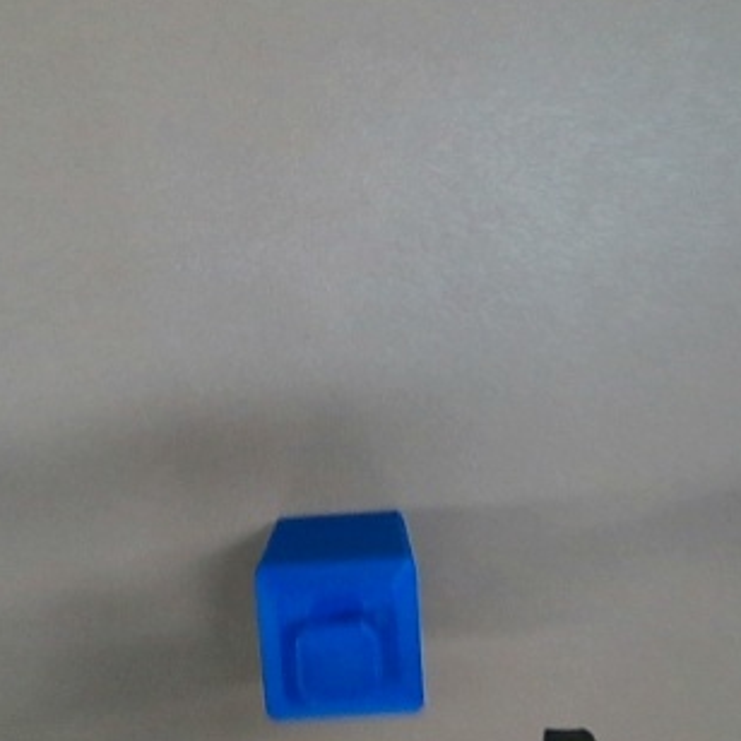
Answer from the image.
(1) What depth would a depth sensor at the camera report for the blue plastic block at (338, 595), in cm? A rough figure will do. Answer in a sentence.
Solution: The blue plastic block at (338, 595) sits about 26 cm away.
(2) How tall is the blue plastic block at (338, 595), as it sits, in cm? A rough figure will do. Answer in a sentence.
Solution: Its top is 7 cm up.
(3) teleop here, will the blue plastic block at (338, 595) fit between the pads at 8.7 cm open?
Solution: yep
